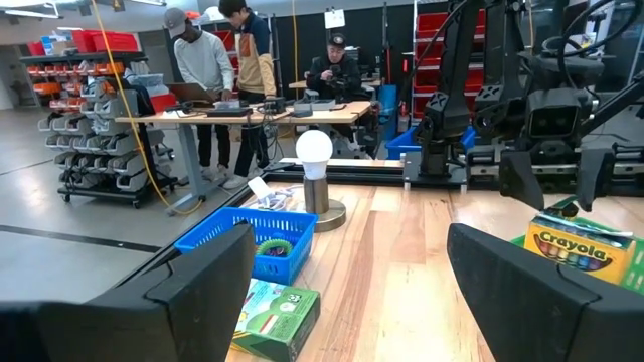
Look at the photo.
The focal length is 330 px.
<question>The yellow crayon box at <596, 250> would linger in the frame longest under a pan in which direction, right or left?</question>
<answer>right</answer>
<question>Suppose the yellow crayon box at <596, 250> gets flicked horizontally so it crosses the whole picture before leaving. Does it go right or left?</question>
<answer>left</answer>
